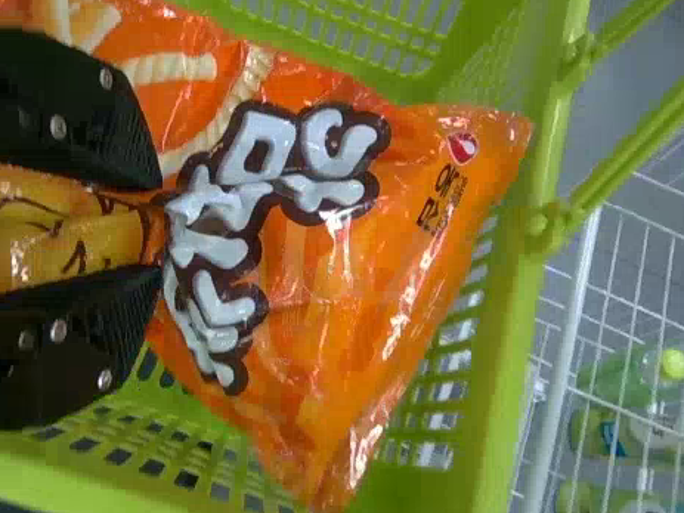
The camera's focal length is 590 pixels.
Looking through the camera, the surface at (339, 27) is about 0.417 m away.
The depth at the surface at (378, 73) is 0.436 m.
Of the surface at (344, 0) and the surface at (539, 216), nearest the camera position is the surface at (539, 216).
The range from the camera to the surface at (6, 417) is 0.121 m.
The distance between the lens and the surface at (81, 373) is 0.142 m.
In camera coordinates, the surface at (520, 34) has a depth of 0.311 m.
